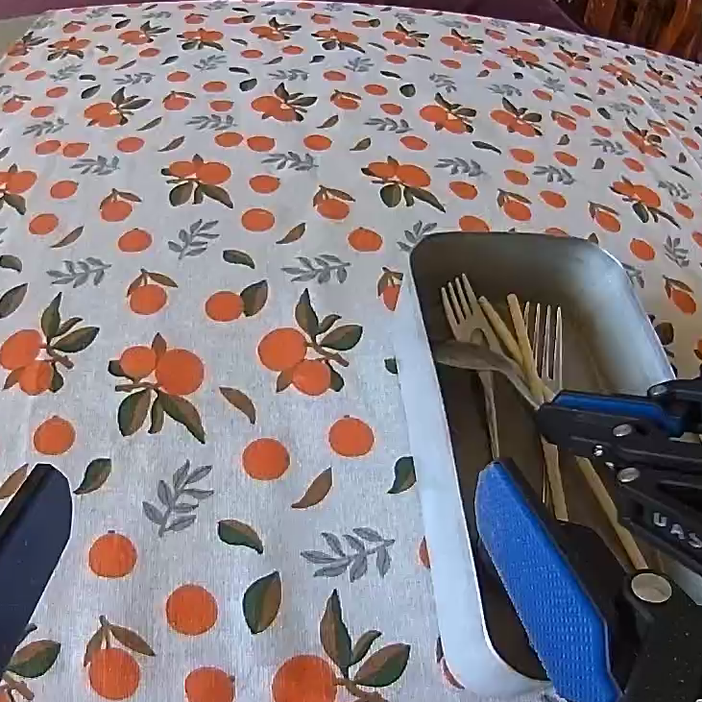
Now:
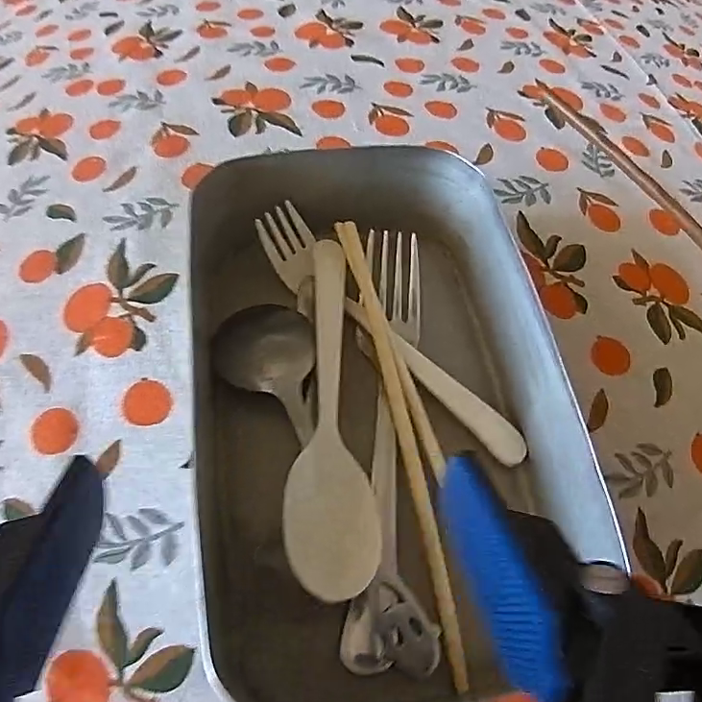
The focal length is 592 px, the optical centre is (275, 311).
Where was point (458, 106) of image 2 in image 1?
[566, 197]
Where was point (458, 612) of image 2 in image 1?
hidden
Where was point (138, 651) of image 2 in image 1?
[361, 652]
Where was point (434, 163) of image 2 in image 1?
[580, 252]
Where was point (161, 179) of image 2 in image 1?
[330, 238]
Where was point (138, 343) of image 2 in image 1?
[336, 384]
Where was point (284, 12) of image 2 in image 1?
[406, 91]
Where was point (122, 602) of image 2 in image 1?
[344, 609]
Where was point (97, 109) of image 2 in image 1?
[252, 163]
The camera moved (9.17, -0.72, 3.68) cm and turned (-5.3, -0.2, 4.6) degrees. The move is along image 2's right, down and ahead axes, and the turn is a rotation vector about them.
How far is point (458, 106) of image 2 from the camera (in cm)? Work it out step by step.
In image 1: (566, 197)
Lens distortion: too large to triangulate
Depth by eye ≈ 35.0 cm
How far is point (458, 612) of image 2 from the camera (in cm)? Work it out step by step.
In image 1: hidden, so can't triangulate
Depth by eye ≈ 18.2 cm
